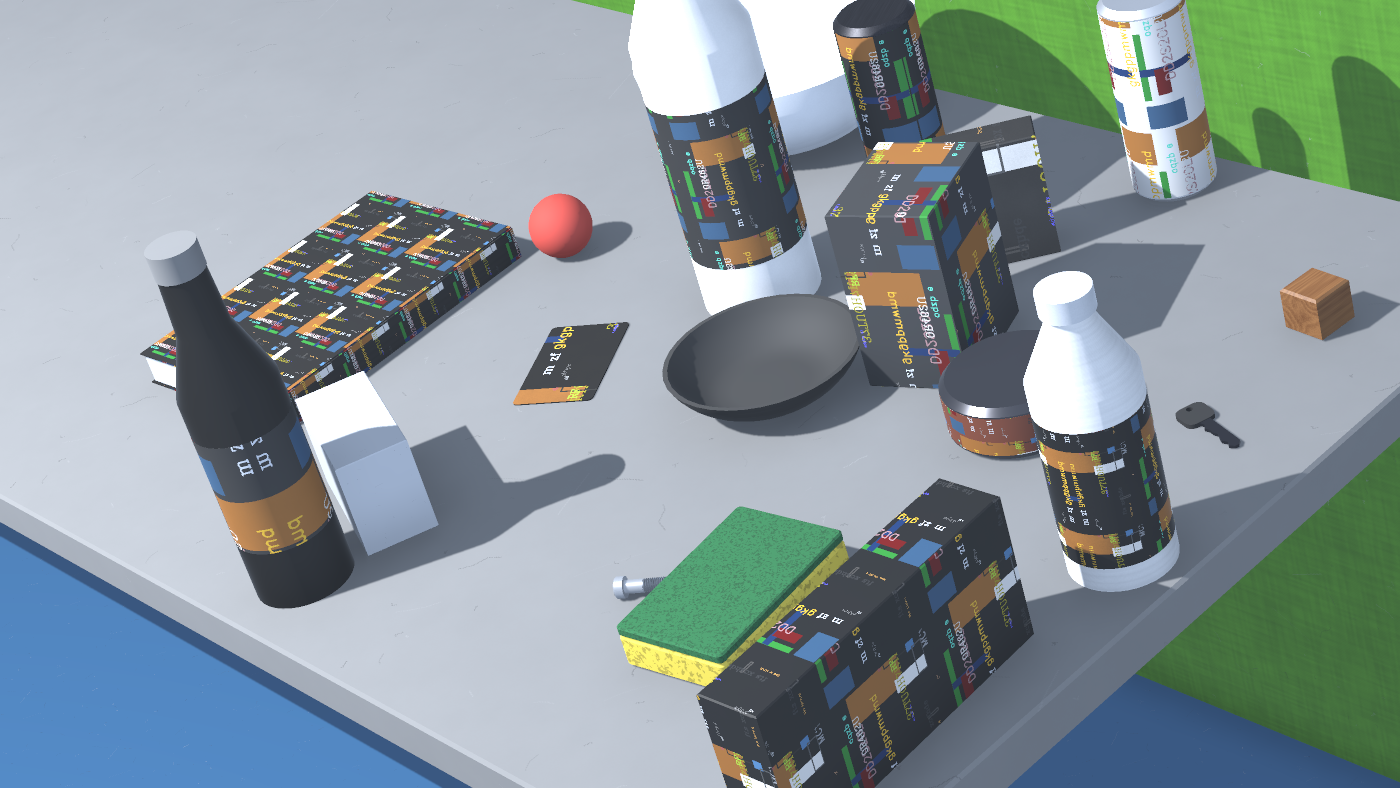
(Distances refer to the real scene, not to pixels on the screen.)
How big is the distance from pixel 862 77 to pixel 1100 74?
261 mm

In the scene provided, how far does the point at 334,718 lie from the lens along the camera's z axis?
2.66 metres

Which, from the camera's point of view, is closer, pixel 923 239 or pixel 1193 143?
pixel 923 239

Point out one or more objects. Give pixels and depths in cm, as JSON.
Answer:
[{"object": "book", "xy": [358, 289], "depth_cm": 196.3}, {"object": "bowl", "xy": [762, 357], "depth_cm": 179.9}]

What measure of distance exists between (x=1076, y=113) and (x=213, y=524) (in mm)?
691

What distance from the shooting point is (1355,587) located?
2152mm

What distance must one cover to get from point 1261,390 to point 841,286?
0.31 metres

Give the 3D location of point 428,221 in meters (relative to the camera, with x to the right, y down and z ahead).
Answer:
(-0.186, -0.118, 2.018)

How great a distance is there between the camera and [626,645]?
157.0cm

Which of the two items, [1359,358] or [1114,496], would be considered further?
[1359,358]

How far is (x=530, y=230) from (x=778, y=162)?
227 millimetres

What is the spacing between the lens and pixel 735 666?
1.41 metres

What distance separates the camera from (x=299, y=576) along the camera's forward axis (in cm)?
169.8

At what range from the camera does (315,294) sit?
1.97 meters

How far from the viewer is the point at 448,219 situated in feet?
6.61

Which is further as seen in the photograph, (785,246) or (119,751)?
(119,751)

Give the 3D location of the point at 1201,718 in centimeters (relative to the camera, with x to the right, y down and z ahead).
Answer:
(40.1, 25.9, 236.0)

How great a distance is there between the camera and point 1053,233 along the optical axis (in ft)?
5.95
